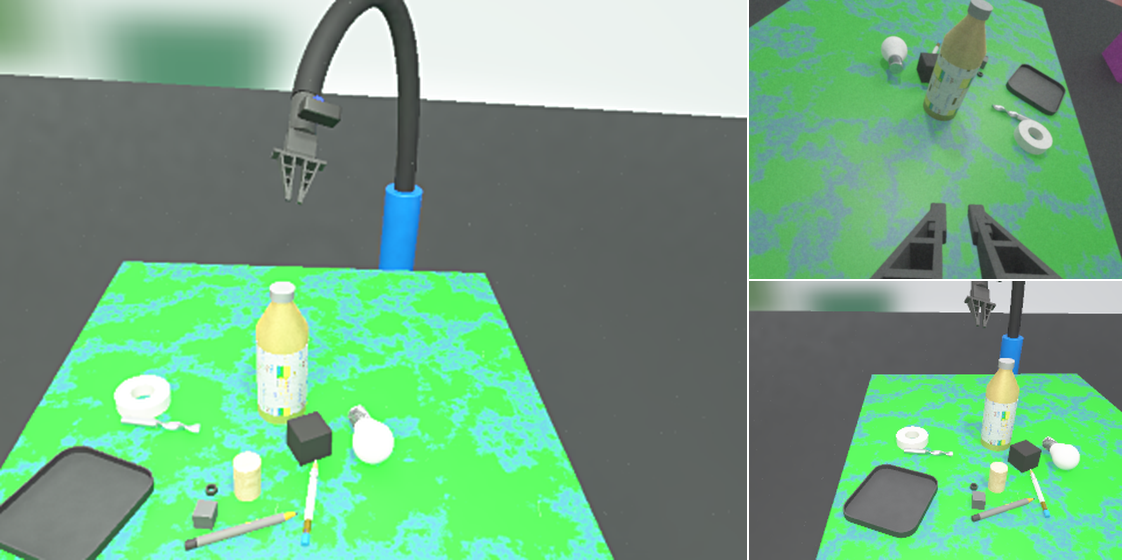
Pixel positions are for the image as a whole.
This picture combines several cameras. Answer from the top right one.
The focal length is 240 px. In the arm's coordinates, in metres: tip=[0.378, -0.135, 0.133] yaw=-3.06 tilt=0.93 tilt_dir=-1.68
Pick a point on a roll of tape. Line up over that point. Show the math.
Roll of tape: at (1035, 132)
Where the gripper would land if lowered vertically: (901, 272)
Gap right in the image ≈ 0.226 m
Gap up in the image ≈ 0.257 m
Image right, in the arm's axes = (cos(yaw), sin(yaw)) = (cos(-3.06), sin(-3.06)) = (-0.997, -0.082)
Image up, in the arm's axes = (-sin(yaw), cos(yaw)) = (0.082, -0.997)
Move = gap right × image right + gap up × image up = 0.226 × (-0.997, -0.082) + 0.257 × (0.082, -0.997) = (-0.204, -0.275) m
Target = tip + move = (0.378, -0.135) + (-0.204, -0.275) = (0.174, -0.410) m
Length of the move = √((-0.204)² + (-0.275)²) = 0.342 m
Already lined up (within 0.02 m)? 0.342 ≥ 0.02, so no
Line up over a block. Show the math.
Block: at (926, 65)
Where the gripper would land if lowered vertically: (901, 272)
Gap right in the image ≈ -0.005 m (as if seen from straight overhead; perspective puts the point's pixel right of the landing spot)
Gap up in the image ≈ 0.330 m
Image right, in the arm's axes = (cos(yaw), sin(yaw)) = (cos(-3.06), sin(-3.06)) = (-0.997, -0.082)
Image up, in the arm's axes = (-sin(yaw), cos(yaw)) = (0.082, -0.997)
Move = gap right × image right + gap up × image up = -0.005 × (-0.997, -0.082) + 0.330 × (0.082, -0.997) = (0.032, -0.329) m
Target = tip + move = (0.378, -0.135) + (0.032, -0.329) = (0.410, -0.464) m
Length of the move = √(0.032² + (-0.329)²) = 0.331 m
Already lined up (within 0.02 m)? 0.331 ≥ 0.02, so no
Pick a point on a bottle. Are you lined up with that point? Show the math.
Bottle: at (957, 62)
Where the gripper would land if lowered vertically: (901, 272)
Gap right in the image ≈ 0.027 m
Gap up in the image ≈ 0.242 m
Image right, in the arm's axes = (cos(yaw), sin(yaw)) = (cos(-3.06), sin(-3.06)) = (-0.997, -0.082)
Image up, in the arm's axes = (-sin(yaw), cos(yaw)) = (0.082, -0.997)
Move = gap right × image right + gap up × image up = 0.027 × (-0.997, -0.082) + 0.242 × (0.082, -0.997) = (-0.007, -0.243) m
Target = tip + move = (0.378, -0.135) + (-0.007, -0.243) = (0.371, -0.378) m
Length of the move = √((-0.007)² + (-0.243)²) = 0.243 m
Lined up (within 0.02 m)? 0.243 ≥ 0.02, so no
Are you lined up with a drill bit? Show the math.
Drill bit: at (1010, 112)
Where the gripper would land if lowered vertically: (901, 272)
Gap right in the image ≈ 0.179 m
Gap up in the image ≈ 0.296 m
Image right, in the arm's axes = (cos(yaw), sin(yaw)) = (cos(-3.06), sin(-3.06)) = (-0.997, -0.082)
Image up, in the arm's axes = (-sin(yaw), cos(yaw)) = (0.082, -0.997)
Move = gap right × image right + gap up × image up = 0.179 × (-0.997, -0.082) + 0.296 × (0.082, -0.997) = (-0.154, -0.310) m
Target = tip + move = (0.378, -0.135) + (-0.154, -0.310) = (0.224, -0.445) m
Length of the move = √((-0.154)² + (-0.310)²) = 0.346 m
Lined up (within 0.02 m)? 0.346 ≥ 0.02, so no
